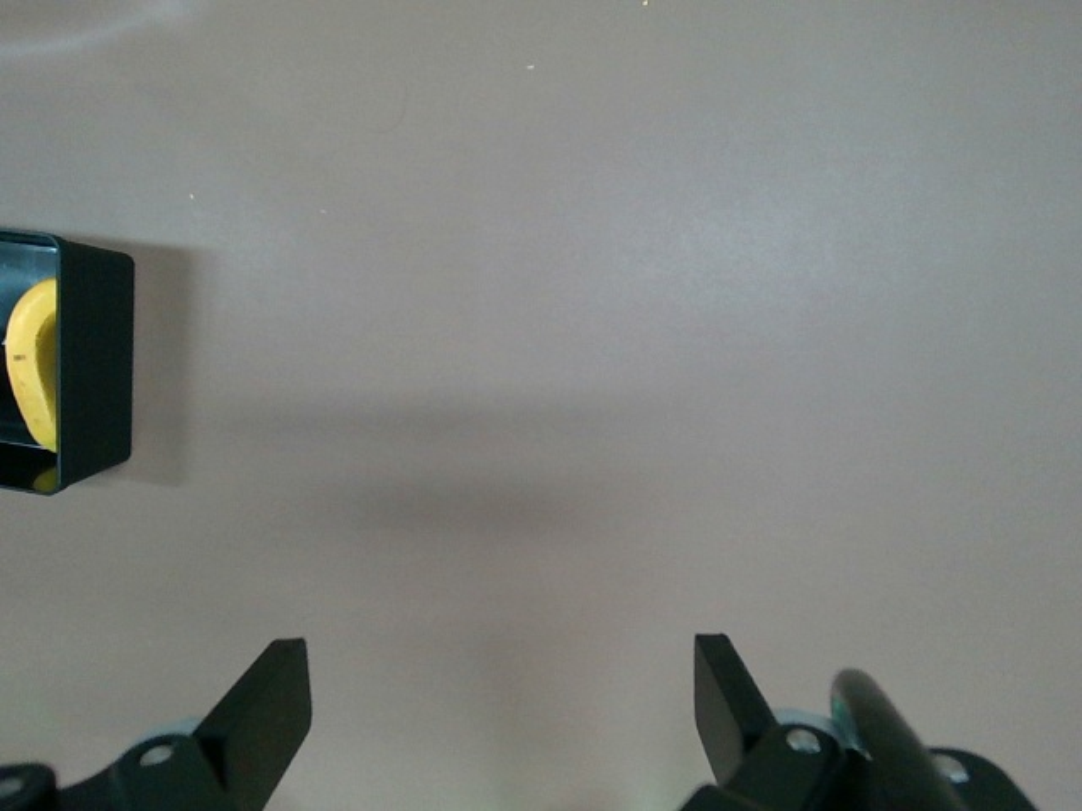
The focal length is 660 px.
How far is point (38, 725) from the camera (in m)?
0.77
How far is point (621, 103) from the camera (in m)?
0.59
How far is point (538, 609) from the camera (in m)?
0.67
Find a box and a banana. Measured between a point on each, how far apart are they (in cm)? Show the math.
Box: at (95, 277), depth: about 61.0 cm
Banana: at (31, 328), depth: about 62.4 cm
Gap in the image plane: about 8.5 cm
Depth gap = 62.4 - 61.0 = 1.4 cm
Straight-line distance = sqrt(gap in the image plane^2 + depth gap^2) = sqrt(8.5^2 + 1.4^2) = 8.6 cm
